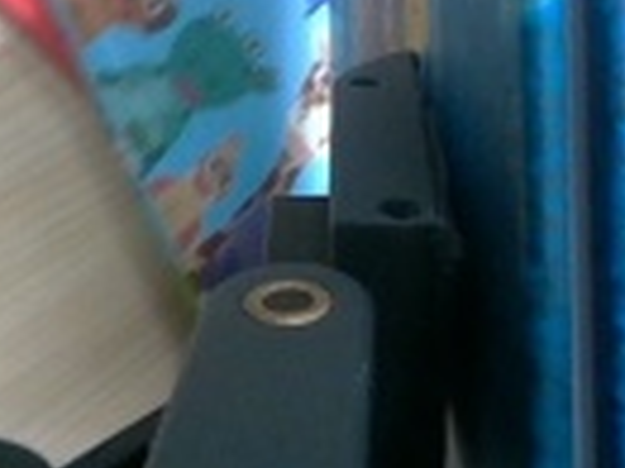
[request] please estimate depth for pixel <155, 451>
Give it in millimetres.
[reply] It's 62 mm away.
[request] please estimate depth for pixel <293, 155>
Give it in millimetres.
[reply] It's 364 mm away.
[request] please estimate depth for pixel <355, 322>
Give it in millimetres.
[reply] It's 73 mm away.
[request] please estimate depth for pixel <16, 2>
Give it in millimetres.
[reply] It's 320 mm away.
